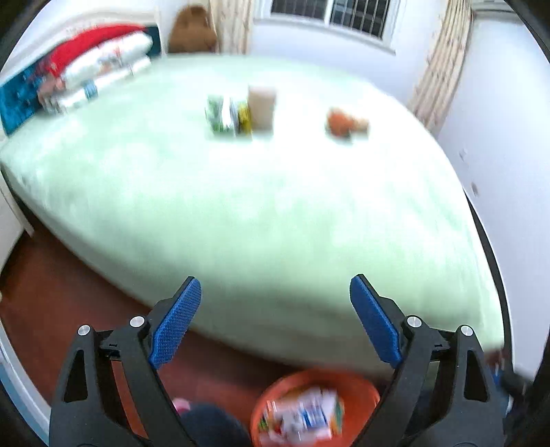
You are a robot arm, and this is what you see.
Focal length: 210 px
Measured from the camera, the point at x=365, y=390 is 27.5 cm away.
In camera coordinates, the point at x=98, y=181 has a depth of 20.9 cm.
Comparing the point at x=222, y=50 and the point at x=119, y=340, the smaller distance from the camera belongs to the point at x=119, y=340.
The point at x=381, y=180 is at a depth of 26.0 cm.
The point at x=119, y=340 and the point at x=276, y=61 are 159.0 cm apart.
In camera coordinates, the point at x=251, y=121 has a depth of 30.1 cm.
The real-world distance between the point at x=98, y=181 and the point at x=365, y=390 is approximately 55.5 cm.
In camera coordinates, the point at x=276, y=61 has a depth of 114.0 cm.
